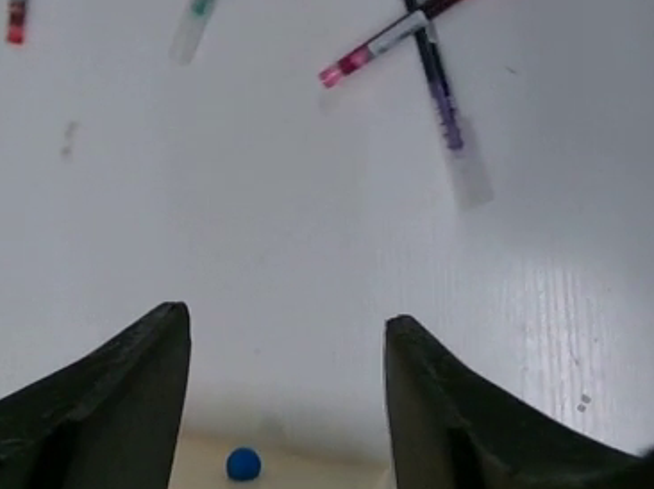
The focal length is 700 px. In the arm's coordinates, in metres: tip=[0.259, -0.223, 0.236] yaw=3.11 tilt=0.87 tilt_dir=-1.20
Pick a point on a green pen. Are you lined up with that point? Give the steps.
Green pen: pixel (197, 13)
Where the gripper would land, going straight down: (488, 240)
Gap right in the picture: about -0.164 m
Gap up in the picture: about 0.123 m
Picture right, in the arm's axes = (cos(yaw), sin(yaw)) = (cos(3.11), sin(3.11)) = (-1.000, 0.032)
Picture up, in the arm's axes = (-sin(yaw), cos(yaw)) = (-0.032, -1.000)
Move = gap right * picture right + gap up * picture up = -0.164 * (-1.000, 0.032) + 0.123 * (-0.032, -1.000) = (0.160, -0.128) m
Target = tip + move = (0.259, -0.223) + (0.160, -0.128) = (0.419, -0.351) m
Distance to move = sqrt(0.160^2 + (-0.128)^2) = 0.205 m
Lined up (within 0.02 m)? 0.205 >= 0.02, so no
